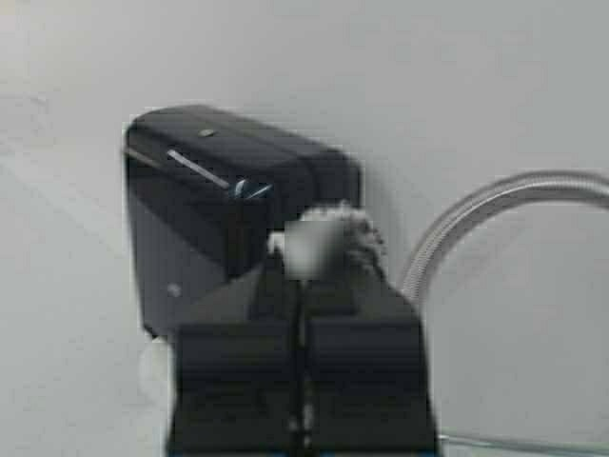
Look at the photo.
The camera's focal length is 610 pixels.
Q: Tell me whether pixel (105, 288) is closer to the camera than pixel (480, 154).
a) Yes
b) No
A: b)
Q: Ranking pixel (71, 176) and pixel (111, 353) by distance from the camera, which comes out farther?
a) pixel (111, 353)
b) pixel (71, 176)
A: b)
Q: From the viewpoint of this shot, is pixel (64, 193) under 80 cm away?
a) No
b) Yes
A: a)
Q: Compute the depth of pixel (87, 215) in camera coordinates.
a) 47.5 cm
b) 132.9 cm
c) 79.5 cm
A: b)
